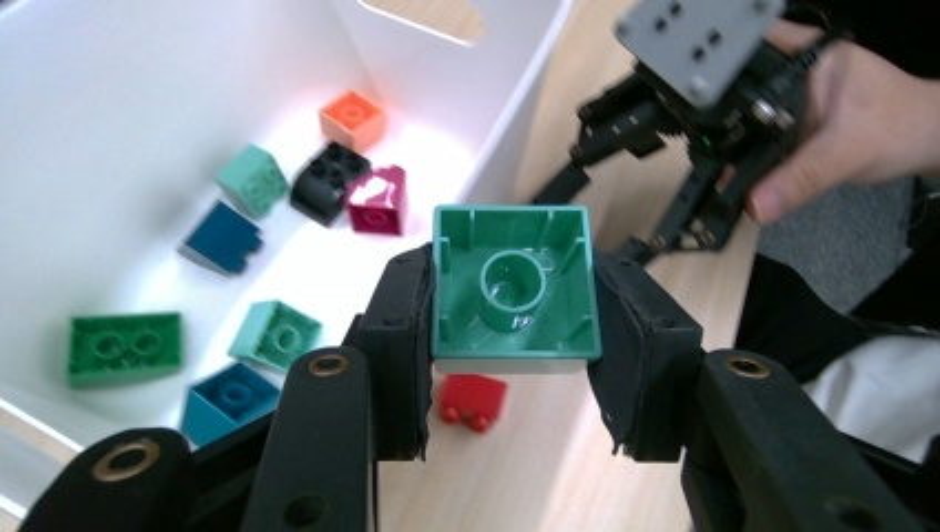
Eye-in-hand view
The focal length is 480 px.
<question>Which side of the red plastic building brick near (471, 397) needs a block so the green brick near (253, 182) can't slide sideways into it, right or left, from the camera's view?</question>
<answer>left</answer>
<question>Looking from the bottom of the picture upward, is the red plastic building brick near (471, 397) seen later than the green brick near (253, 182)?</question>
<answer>no</answer>
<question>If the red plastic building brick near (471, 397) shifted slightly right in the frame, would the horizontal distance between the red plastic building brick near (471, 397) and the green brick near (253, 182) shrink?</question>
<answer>no</answer>
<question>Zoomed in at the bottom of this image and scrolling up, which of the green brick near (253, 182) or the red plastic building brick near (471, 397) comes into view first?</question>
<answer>the red plastic building brick</answer>
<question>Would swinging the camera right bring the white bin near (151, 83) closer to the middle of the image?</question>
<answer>no</answer>
